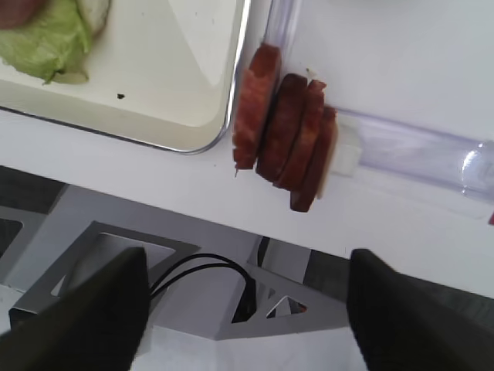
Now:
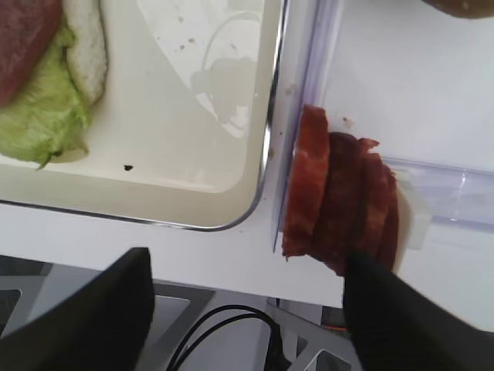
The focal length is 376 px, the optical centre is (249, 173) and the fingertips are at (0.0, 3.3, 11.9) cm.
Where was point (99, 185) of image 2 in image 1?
[95, 108]
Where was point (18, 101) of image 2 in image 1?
[33, 24]
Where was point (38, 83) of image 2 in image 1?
[51, 11]
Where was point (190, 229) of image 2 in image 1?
[170, 151]
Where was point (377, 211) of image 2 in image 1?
[309, 131]
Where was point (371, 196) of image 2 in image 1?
[305, 118]
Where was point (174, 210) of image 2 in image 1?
[158, 135]
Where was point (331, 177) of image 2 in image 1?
[277, 103]
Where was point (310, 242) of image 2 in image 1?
[255, 153]
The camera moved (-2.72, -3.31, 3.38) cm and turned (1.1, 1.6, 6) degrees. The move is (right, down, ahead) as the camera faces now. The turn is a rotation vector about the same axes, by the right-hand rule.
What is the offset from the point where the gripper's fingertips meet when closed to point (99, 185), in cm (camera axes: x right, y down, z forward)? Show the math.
Same point in image 1: (95, 108)
Lens distortion: small
Without the rotation = (95, 108) rotated by (-1.1, -1.6, -6) degrees = (77, 132)
Parallax in y = 132 - 185 = -53 px
Pixels from centre = 132 - 173 = -41 px
Depth = (focal length × move down - pixels from centre × move ahead) / parallax = (376 × (-3.31) - (-41) × 3.38) / (-53) = (-1244.56 - (-138.58)) / (-53) = -1105.98 / (-53) = 20.9 cm
Right of the camera = (x - centre x) × depth / focal length = (99 - 249) × 20.9 / 376 = -8.3 cm
Down from the camera = (y - centre y) × depth / focal length = (185 - 173) × 20.9 / 376 = 0.7 cm
From the fingertips = (right, down, depth) - fingertips = (-8.3, 0.7, 20.9) - (0.0, 3.3, 11.9) = (-8.3, -2.6, 9.0) cm
Between the fingers? no
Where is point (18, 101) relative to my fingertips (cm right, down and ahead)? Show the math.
Same point in image 1: (33, 24)
Lens distortion: small
Without the rotation = (33, 24) rotated by (-1.1, -1.6, -6) degrees = (6, 54)
Parallax in y = 54 - 101 = -47 px
Pixels from centre = 54 - 173 = -119 px
Depth = (focal length × move down - pixels from centre × move ahead) / parallax = (376 × (-3.31) - (-119) × 3.38) / (-47) = (-1244.56 - (-402.22)) / (-47) = -842.34 / (-47) = 17.9 cm
Right of the camera = (x - centre x) × depth / focal length = (18 - 249) × 17.9 / 376 = -11.0 cm
Down from the camera = (y - centre y) × depth / focal length = (101 - 173) × 17.9 / 376 = -3.4 cm
From the fingertips = (right, down, depth) - fingertips = (-11.0, -3.4, 17.9) - (0.0, 3.3, 11.9) = (-11.0, -6.7, 6.0) cm
Between the fingers? no
